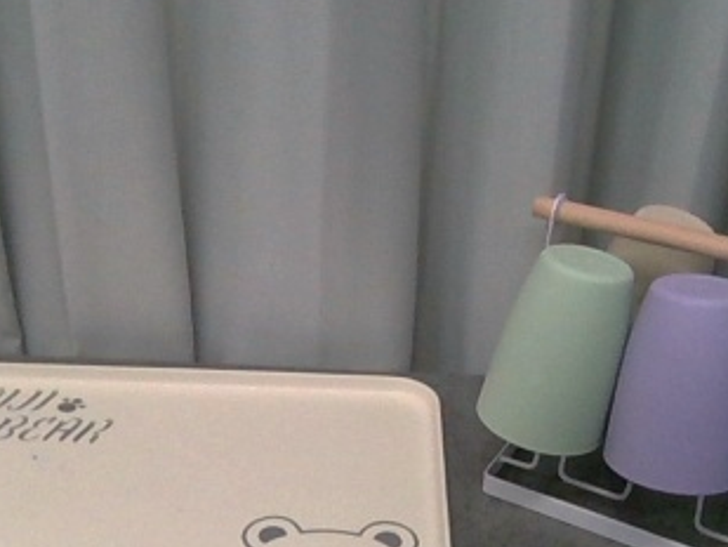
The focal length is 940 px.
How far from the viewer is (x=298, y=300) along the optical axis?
2.396 ft

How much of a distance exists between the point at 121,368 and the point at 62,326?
0.07m

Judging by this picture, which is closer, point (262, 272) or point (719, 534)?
point (719, 534)

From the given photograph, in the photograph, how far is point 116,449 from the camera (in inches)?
25.05

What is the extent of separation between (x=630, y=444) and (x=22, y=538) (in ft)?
1.19

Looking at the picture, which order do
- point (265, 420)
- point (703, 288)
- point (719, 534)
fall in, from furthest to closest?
1. point (265, 420)
2. point (719, 534)
3. point (703, 288)

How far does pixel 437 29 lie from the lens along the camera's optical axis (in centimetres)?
68.0

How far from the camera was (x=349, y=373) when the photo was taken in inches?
28.58

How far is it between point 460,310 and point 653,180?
0.17 m

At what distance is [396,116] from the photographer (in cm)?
68.1

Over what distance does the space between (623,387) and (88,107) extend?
39.2 centimetres

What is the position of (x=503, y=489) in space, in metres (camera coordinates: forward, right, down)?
(0.601, 0.090, 0.140)

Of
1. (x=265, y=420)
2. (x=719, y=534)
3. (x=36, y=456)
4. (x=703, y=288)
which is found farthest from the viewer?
(x=265, y=420)

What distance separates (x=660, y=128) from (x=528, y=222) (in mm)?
112

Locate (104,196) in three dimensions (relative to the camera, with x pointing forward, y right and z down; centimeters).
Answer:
(67.4, -18.6, -5.4)

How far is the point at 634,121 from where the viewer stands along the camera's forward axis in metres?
0.71

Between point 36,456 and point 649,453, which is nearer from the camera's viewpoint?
point 649,453

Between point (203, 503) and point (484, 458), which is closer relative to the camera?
point (203, 503)

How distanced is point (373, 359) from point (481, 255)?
118mm

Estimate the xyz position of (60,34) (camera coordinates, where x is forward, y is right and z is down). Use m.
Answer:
(0.621, -0.198, -0.154)

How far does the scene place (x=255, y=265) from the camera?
2.364ft

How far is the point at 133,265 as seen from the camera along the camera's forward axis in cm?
70.4

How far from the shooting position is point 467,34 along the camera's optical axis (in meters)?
0.68
